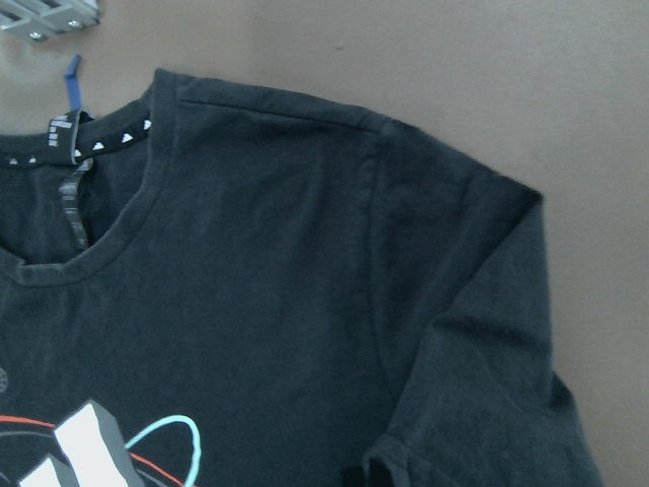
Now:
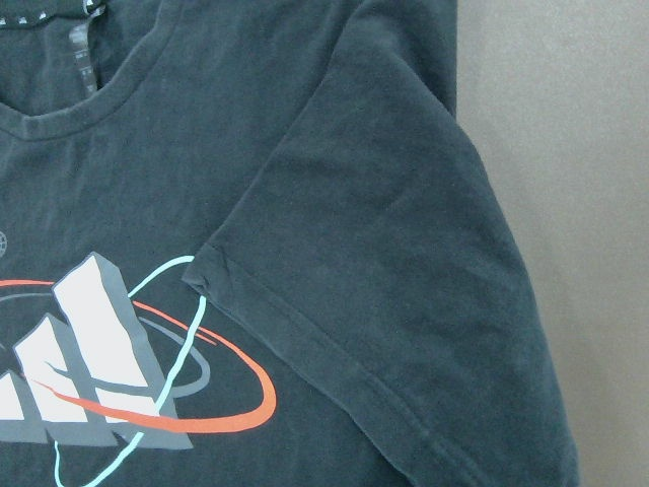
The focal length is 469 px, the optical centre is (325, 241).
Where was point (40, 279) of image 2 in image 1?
[40, 419]
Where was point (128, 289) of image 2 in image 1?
[125, 440]
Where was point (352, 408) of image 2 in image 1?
out of view
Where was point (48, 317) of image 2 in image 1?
[49, 457]
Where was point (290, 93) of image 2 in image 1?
[273, 268]
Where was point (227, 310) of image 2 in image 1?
[218, 472]
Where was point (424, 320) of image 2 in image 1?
out of view
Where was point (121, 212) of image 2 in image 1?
[115, 365]
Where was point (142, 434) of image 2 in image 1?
out of view
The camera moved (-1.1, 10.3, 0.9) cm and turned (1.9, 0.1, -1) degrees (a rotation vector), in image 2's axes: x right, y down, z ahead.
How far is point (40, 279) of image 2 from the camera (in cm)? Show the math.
Match in image 1: (40, 419)
Lens distortion: small
With the camera's turn undone = (40, 419) rotated by (-1.9, -0.1, 1) degrees = (32, 432)
Disparity in y = 432 − 279 = 153 px
Pixels from centre = 432 − 241 = 191 px
Depth = (focal length × move down − pixels from centre × move ahead) ÷ disparity = (469 × 10.3 − 191 × 0.9) ÷ 153 = (4830.7 − 171.9) ÷ 153 = 4658.8 ÷ 153 = 30.4 cm
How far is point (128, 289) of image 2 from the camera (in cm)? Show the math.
Match in image 1: (125, 440)
Lens distortion: small
With the camera's turn undone = (125, 440) rotated by (-1.9, -0.1, 1) degrees = (117, 455)
Disparity in y = 455 − 289 = 166 px
Pixels from centre = 455 − 241 = 214 px
Depth = (focal length × move down − pixels from centre × move ahead) ÷ disparity = (469 × 10.3 − 214 × 0.9) ÷ 166 = (4830.7 − 192.6) ÷ 166 = 4638.1 ÷ 166 = 27.9 cm
